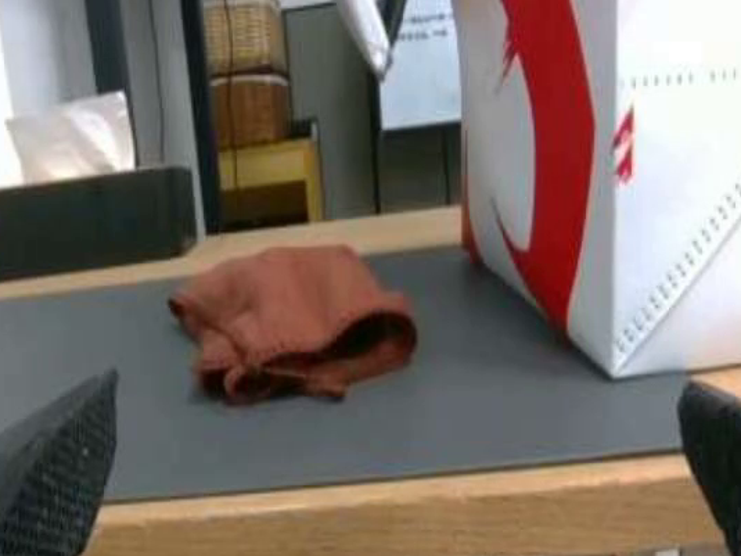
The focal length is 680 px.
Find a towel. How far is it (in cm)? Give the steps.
Position in the image: (290, 320)
Endpoints: (194, 358), (395, 291)
Span in pixels = √((395 - 194)² + (358 - 291)²) = 212 px
Physical span ≈ 10.6 cm
Distance from the camera = focal length × physical span / span in pixels = 680 × 10.6 / 212 = 34.0 cm
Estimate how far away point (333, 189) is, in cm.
282.9
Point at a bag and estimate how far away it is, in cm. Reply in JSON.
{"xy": [740, 100], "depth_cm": 28.1}
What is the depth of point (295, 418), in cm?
30.7
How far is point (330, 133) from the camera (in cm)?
276.9
